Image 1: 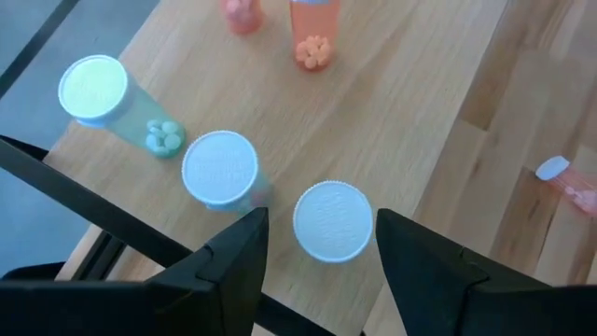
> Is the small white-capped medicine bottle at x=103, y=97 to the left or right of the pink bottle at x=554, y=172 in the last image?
Left.
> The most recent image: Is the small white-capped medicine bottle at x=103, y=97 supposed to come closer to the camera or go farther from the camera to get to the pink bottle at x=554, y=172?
Farther.
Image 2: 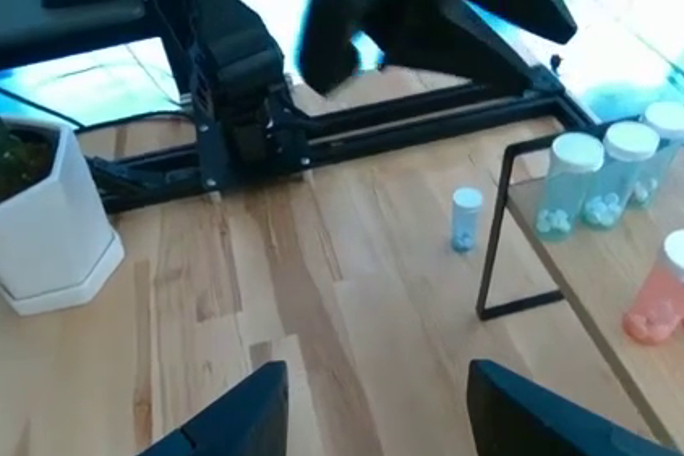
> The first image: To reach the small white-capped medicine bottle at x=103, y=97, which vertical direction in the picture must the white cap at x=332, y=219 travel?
Up.
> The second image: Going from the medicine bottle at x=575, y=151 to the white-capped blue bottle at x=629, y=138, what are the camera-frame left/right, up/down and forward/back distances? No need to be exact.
Right: 3 cm, up: 1 cm, forward: 0 cm.
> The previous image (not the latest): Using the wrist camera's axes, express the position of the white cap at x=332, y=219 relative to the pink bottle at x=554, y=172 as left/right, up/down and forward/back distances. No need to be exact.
Left: 23 cm, down: 1 cm, back: 19 cm.
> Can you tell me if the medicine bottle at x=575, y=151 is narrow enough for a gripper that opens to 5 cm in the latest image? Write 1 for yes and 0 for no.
1
